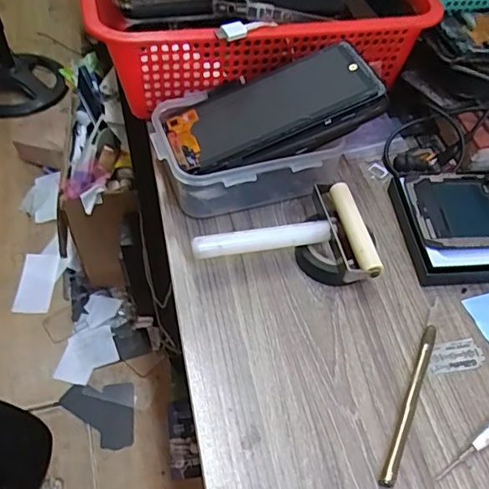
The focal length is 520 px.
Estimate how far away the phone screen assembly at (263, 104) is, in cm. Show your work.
Edge pixels: (175, 158), (379, 77)
Real size across the view ≈ 16.5 cm
Apparent size = sqrt((379 - 175)^2 + (158 - 77)^2) = 219 px
Depth = focal length * real size / apparent size = 520 * 16.5 / 219 = 39.2 cm
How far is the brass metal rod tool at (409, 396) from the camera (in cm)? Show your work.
Edge pixels: (437, 304), (383, 487)
Real size across the view ≈ 12.1 cm
Apparent size = sqrt((437 - 383)^2 + (487 - 304)^2) = 191 px
Depth = focal length * real size / apparent size = 520 * 12.1 / 191 = 32.9 cm
